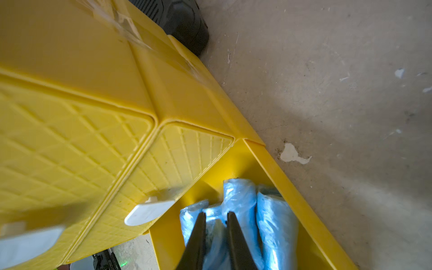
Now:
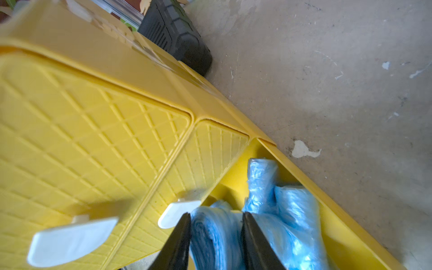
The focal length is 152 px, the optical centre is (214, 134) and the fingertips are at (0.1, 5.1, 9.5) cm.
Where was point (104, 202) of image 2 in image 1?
[46, 208]
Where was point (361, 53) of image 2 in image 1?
[374, 54]
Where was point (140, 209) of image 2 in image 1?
[100, 209]
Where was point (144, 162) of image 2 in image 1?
[93, 168]
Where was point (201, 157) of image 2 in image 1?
[174, 159]
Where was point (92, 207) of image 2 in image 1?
[28, 214]
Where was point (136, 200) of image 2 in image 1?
[92, 203]
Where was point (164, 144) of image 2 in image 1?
[118, 149]
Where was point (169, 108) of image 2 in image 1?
[117, 110]
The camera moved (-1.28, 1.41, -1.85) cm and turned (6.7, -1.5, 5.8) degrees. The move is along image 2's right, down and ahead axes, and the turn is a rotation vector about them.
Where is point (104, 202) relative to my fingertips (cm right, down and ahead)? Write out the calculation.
Same point in image 1: (46, 208)
Lens distortion: small
Without the rotation = (46, 208) rotated by (-6.7, 1.5, -5.8) degrees = (52, 247)
Parallax in x = 52 - 104 = -52 px
Pixels from centre = 52 - 214 = -162 px
Depth = (focal length × move right - pixels from centre × move ahead) / parallax = (152 × (-1.28) - (-162) × (-1.85)) / (-52) = (-194.56 - 299.7) / (-52) = -494.26 / (-52) = 9.5 cm
Right of the camera ≈ -6.9 cm
Down from the camera ≈ 4.0 cm
Offset = (right, down, depth) - fingertips = (-6.9, 4.0, 9.5) - (0.1, 5.1, 9.5) = (-7.0, -1.1, 0.0) cm
Would the fingertips close on that exact spot? no
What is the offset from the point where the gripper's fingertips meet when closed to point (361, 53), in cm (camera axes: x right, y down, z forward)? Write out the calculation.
Same point in image 1: (374, 54)
Lens distortion: small
Without the rotation = (374, 54) rotated by (-6.7, 1.5, -5.8) degrees = (365, 59)
Parallax in y = 59 - 53 = 6 px, too small to triangulate
Estimated depth ≈ 16.6 cm
Right of the camera ≈ 16.1 cm
Down from the camera ≈ -8.3 cm
Offset = (right, down, depth) - fingertips = (16.1, -8.3, 16.6) - (0.1, 5.1, 9.5) = (16.0, -13.4, 7.1) cm
Would the fingertips close on that exact spot? no
